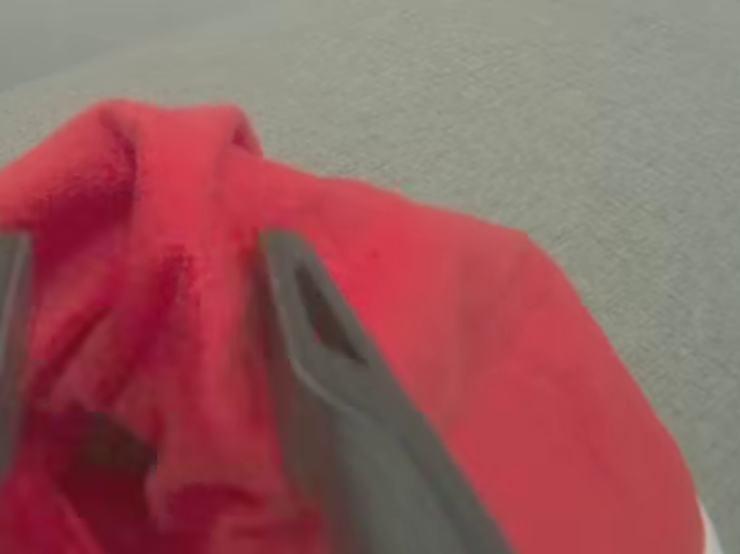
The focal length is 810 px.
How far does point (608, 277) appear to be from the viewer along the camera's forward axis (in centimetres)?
34.1

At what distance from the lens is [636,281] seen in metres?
0.345

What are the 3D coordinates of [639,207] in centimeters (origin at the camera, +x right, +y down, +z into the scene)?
(11.2, -3.1, 38.3)

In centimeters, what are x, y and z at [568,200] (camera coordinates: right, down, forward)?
(8.1, -3.3, 37.2)

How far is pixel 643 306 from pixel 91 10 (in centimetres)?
50.3

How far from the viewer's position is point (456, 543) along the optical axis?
0.237 ft

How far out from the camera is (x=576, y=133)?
41.7cm

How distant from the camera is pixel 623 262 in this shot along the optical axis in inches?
13.88

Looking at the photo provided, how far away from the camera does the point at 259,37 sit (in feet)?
1.379

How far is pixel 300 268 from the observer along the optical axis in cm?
10.1

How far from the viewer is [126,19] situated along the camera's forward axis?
67.4 cm

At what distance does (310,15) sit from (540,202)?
0.569ft

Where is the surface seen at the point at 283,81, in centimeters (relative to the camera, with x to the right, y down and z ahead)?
(-4.0, -9.4, 38.9)

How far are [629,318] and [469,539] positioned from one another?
0.879 ft

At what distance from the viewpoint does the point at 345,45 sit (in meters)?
0.430
